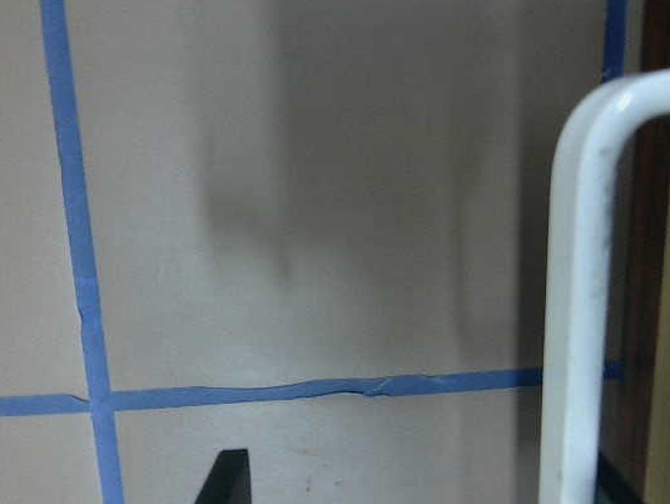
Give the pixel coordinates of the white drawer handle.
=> column 574, row 331
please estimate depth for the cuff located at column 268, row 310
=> No cuff in view, so I can't say.
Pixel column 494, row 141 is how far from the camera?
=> The depth of pixel column 494, row 141 is 26.6 cm.
